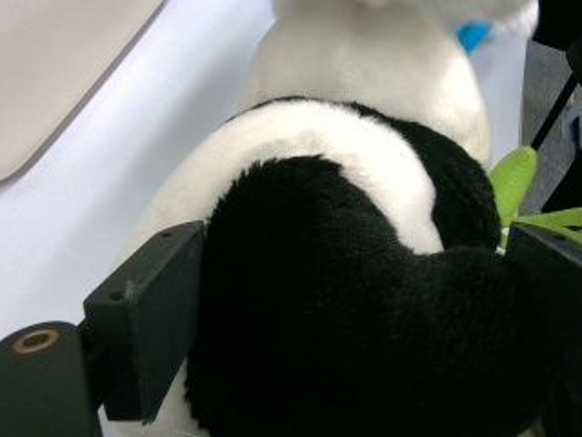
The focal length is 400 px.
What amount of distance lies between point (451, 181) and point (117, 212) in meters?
0.197

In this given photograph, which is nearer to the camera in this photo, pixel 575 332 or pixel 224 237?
pixel 575 332

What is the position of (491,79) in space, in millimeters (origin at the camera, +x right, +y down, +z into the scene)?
(178, -123, 335)

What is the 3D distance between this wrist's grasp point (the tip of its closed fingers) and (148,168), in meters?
0.184

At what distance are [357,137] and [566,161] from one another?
1.466 m

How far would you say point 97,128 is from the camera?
0.268 metres

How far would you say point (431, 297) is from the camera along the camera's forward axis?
7.5 cm

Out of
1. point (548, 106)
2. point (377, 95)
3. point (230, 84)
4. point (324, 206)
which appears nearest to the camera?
point (324, 206)

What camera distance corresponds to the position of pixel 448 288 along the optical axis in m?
0.076

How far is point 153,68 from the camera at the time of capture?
0.984 ft

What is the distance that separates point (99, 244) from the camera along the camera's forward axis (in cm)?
22.8

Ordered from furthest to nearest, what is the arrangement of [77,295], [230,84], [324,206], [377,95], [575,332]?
[230,84] > [77,295] > [377,95] > [324,206] > [575,332]

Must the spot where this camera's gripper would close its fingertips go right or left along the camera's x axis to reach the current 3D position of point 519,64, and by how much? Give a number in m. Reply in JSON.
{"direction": "right", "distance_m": 0.194}

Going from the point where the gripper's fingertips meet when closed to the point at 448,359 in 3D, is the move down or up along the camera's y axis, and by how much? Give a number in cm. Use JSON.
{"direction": "down", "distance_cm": 1.8}

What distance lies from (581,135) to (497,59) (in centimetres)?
129.0

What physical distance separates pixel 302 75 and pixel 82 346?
13.4 cm

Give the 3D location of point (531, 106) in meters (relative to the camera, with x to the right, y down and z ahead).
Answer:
(0.883, -0.410, 1.375)

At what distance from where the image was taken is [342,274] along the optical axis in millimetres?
81

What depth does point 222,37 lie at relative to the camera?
32.5 cm

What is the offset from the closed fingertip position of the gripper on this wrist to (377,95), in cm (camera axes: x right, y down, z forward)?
(1.7, -5.7, 4.3)

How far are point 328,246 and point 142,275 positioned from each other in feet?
0.120

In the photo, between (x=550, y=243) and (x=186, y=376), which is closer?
(x=550, y=243)

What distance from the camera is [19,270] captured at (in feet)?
0.713

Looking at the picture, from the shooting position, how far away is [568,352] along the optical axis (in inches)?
2.60

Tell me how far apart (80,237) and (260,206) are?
0.574ft

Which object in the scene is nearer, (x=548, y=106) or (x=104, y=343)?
(x=104, y=343)

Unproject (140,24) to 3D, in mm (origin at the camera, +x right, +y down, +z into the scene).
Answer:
(-113, -147, 307)
